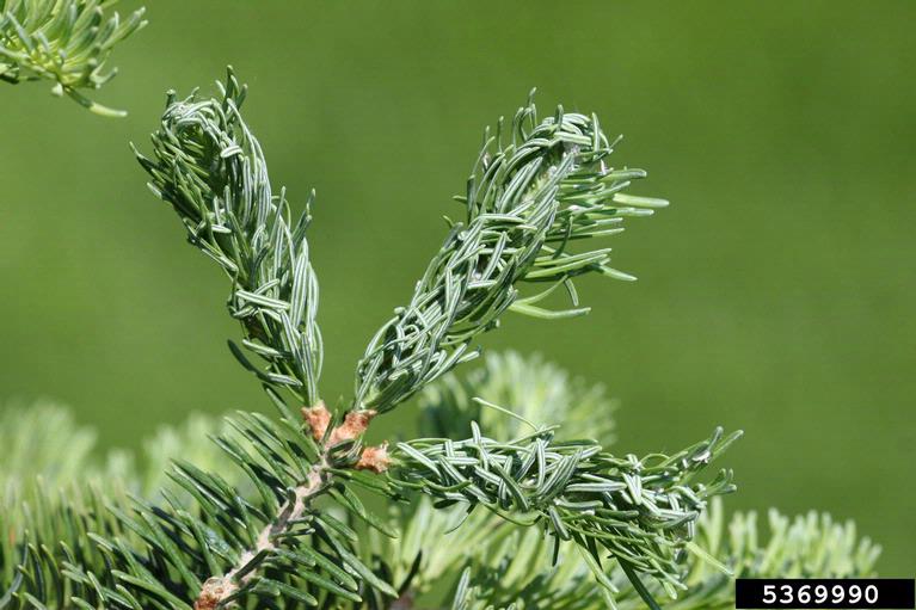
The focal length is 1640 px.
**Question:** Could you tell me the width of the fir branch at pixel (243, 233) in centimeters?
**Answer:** About 2.5 centimeters.

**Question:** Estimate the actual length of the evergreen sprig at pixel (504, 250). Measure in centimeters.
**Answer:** It's about 7.6 centimeters long.

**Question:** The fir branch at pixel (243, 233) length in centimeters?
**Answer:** I'd guess 6.7 centimeters.

